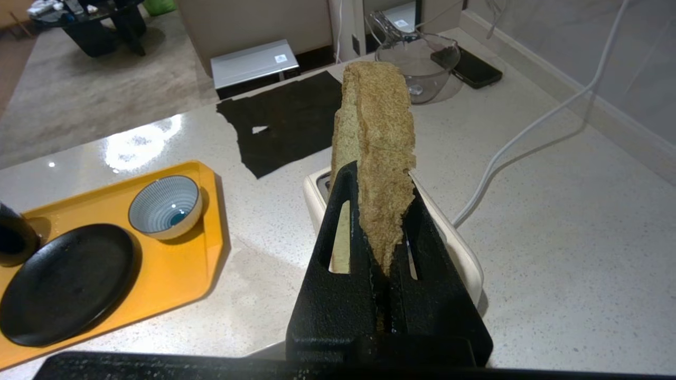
Question: depth from camera for the surface at 480,162
Answer: It's 0.606 m away.

Question: The surface at 57,174 from the surface at 60,89, distance?
Answer: approx 2.565 m

Question: How far is the surface at 600,239 from where the picture was taken?
Answer: The depth is 0.489 m.

Question: Please give distance of the surface at 600,239 from the surface at 600,229.
Answer: 0.020 m

